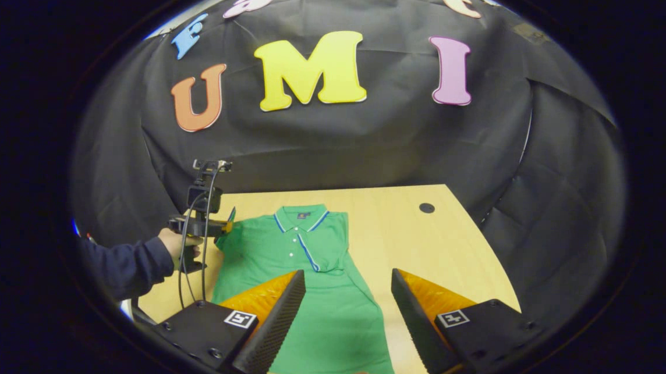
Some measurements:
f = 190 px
Question: For this image, determine the depth of point (260, 132). Answer in mm. No need to be exact.
Answer: 616 mm

Question: For this image, determine the depth of point (343, 212). Answer in mm. No need to be exact.
Answer: 604 mm

Question: For this image, determine the depth of point (379, 143). Answer in mm. No need to be exact.
Answer: 609 mm

Question: For this image, determine the depth of point (390, 309). Answer in mm. No need to be exact.
Answer: 290 mm

Question: For this image, determine the depth of point (318, 282). Answer in mm. No need to be exact.
Answer: 369 mm

Question: For this image, determine the depth of point (454, 297). Answer in mm. No need to be exact.
Answer: 77 mm

Question: How far from the camera would you say point (288, 226) is? Answer in mm. No need to be exact.
Answer: 552 mm

